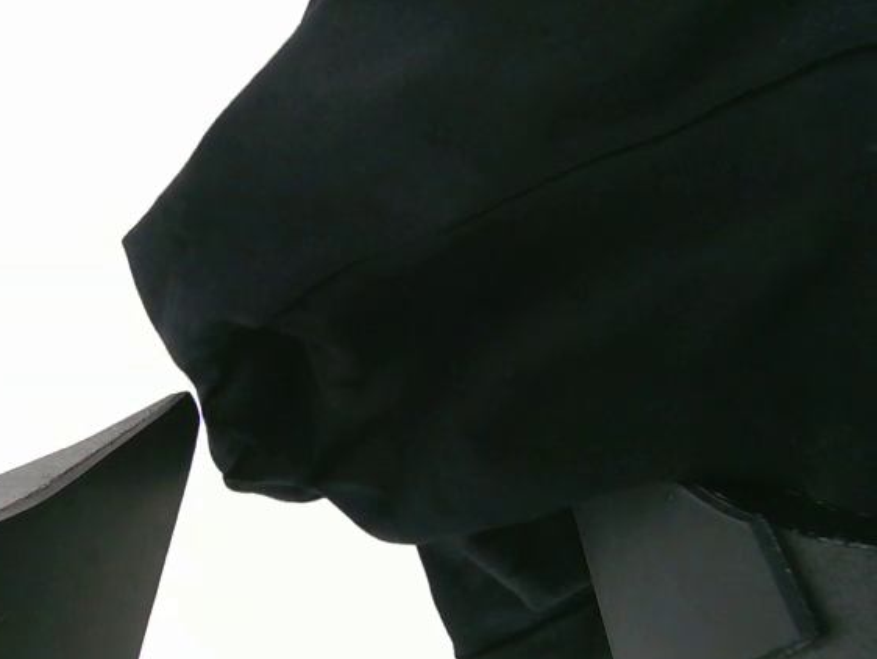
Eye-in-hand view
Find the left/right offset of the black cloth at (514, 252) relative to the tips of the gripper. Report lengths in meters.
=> 0.025 m to the right
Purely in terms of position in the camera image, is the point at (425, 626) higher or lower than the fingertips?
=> lower
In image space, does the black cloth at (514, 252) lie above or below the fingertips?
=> above
